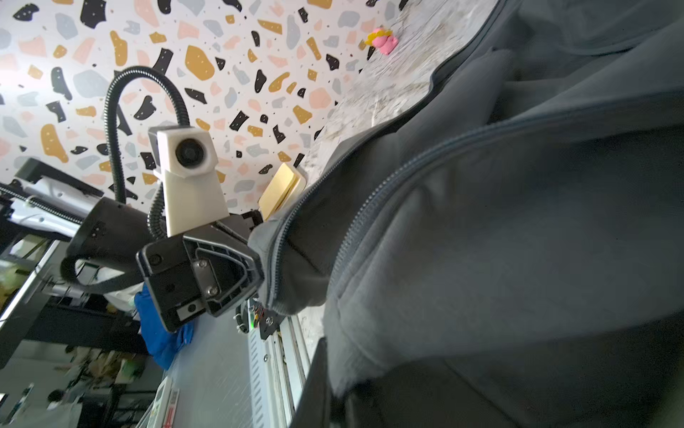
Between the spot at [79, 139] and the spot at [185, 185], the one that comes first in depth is the spot at [185, 185].
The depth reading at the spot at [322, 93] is 66.9 centimeters.
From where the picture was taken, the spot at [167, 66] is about 53.8 centimeters away.
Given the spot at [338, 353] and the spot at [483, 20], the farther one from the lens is the spot at [483, 20].
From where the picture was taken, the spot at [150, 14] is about 49.8 centimeters away.
